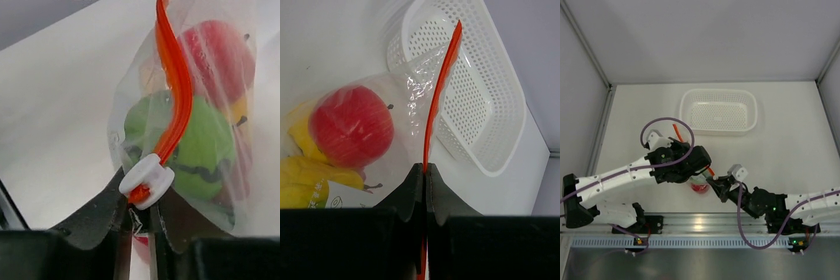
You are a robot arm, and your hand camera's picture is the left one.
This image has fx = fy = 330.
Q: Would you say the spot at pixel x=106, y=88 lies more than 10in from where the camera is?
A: yes
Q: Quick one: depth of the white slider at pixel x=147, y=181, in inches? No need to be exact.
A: Roughly 4in from the viewpoint.
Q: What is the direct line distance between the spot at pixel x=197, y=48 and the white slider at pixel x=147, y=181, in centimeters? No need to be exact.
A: It comes to 11cm.
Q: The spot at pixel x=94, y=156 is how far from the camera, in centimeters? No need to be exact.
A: That's 40cm.
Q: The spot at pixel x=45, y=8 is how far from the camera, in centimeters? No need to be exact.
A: The depth is 68cm.
